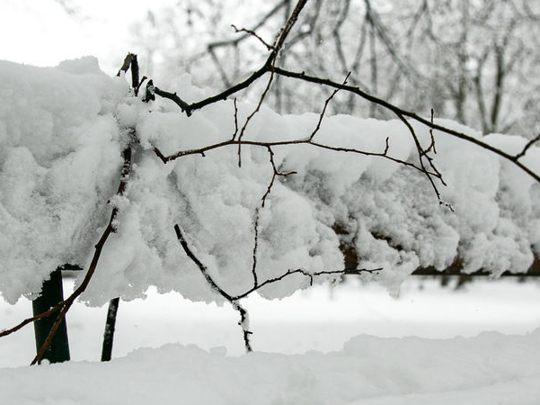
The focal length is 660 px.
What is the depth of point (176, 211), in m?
1.018
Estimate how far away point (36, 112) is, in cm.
91.1
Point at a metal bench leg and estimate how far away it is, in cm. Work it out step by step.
Pixel: (49, 321)
Opposite edges: (54, 362), (55, 269)
Apparent span = sqrt((55 - 54)**2 + (362 - 269)**2) = 93 px
Physical span ~ 14.4 cm
Depth = focal length * physical span / apparent span = 660 * 14.4 / 93 = 102.2 cm
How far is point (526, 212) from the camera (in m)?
1.463
